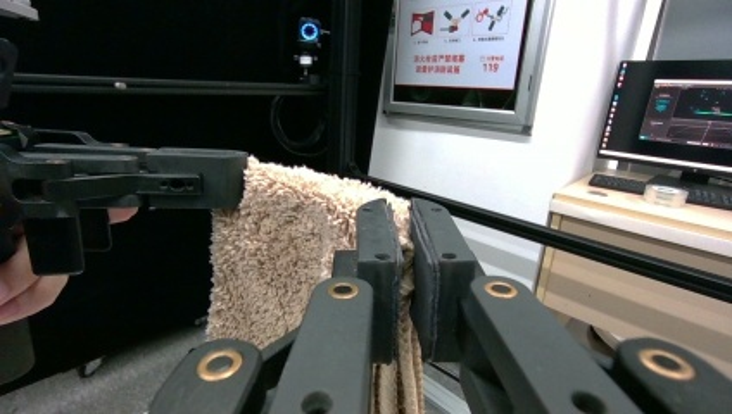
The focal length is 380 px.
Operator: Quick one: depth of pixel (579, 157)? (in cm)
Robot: around 131.3cm
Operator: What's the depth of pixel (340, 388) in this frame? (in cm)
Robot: around 4.7cm
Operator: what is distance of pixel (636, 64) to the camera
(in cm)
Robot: around 132.2cm
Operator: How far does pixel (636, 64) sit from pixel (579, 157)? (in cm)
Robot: around 39.4cm
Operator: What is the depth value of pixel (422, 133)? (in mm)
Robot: around 1486mm
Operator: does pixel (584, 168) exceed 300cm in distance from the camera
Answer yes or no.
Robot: no
